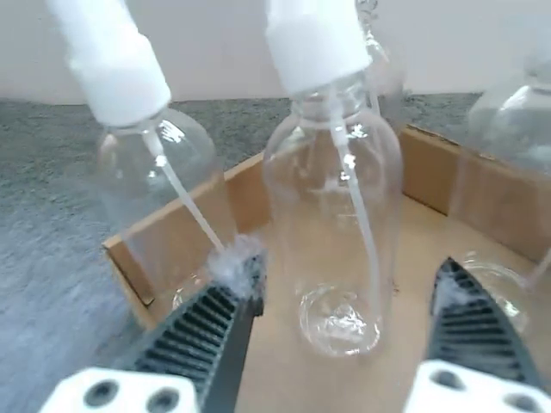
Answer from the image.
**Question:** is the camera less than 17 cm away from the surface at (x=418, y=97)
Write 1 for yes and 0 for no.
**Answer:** 0

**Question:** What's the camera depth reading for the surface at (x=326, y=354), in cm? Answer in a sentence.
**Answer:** Along the camera's viewing axis, the surface at (x=326, y=354) is 16.2 cm out.

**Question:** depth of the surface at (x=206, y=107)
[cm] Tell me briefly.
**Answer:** The depth at the surface at (x=206, y=107) is 36.5 cm.

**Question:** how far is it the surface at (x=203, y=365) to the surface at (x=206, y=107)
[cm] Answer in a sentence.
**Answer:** As the crow flies, the surface at (x=203, y=365) to the surface at (x=206, y=107) is 31.0 cm.

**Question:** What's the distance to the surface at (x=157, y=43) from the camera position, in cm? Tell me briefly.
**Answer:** The surface at (x=157, y=43) sits 33.6 cm from the camera.

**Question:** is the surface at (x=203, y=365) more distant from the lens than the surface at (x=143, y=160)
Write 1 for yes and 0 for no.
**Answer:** 0

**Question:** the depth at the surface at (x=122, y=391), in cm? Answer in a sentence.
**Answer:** Along the camera's viewing axis, the surface at (x=122, y=391) is 7.3 cm out.

